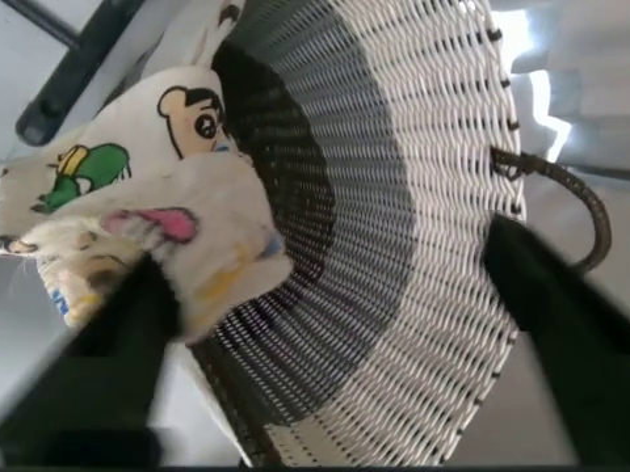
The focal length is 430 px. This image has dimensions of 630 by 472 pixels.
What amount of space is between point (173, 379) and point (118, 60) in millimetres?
518

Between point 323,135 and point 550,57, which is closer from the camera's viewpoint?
point 323,135

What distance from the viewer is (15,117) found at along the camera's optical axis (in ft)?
1.68

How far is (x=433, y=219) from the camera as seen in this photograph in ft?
1.56

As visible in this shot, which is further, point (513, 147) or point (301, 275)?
point (301, 275)

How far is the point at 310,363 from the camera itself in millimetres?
552

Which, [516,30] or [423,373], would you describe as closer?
[423,373]

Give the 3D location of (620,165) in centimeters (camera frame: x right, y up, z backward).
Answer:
(72.4, 16.7, -100.1)

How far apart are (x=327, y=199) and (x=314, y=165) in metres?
0.05

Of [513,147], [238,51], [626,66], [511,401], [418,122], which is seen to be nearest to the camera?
[513,147]

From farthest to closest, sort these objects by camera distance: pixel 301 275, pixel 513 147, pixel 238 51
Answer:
1. pixel 301 275
2. pixel 238 51
3. pixel 513 147

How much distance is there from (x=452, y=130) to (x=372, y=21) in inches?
4.80

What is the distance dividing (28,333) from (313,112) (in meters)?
0.50

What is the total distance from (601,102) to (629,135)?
10.8 cm

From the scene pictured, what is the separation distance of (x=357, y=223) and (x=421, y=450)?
286 millimetres

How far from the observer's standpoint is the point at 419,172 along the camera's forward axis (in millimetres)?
457

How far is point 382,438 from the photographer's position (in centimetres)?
45.4

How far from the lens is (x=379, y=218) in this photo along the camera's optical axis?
1.791 feet

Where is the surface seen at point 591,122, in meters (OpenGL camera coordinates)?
(0.620, 0.255, -0.946)

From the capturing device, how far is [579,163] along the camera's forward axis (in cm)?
109.0

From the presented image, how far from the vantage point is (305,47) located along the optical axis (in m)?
0.45

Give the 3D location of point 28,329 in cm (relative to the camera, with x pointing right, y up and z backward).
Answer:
(-40.1, -13.1, -57.8)

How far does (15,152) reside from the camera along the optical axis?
20.57 inches
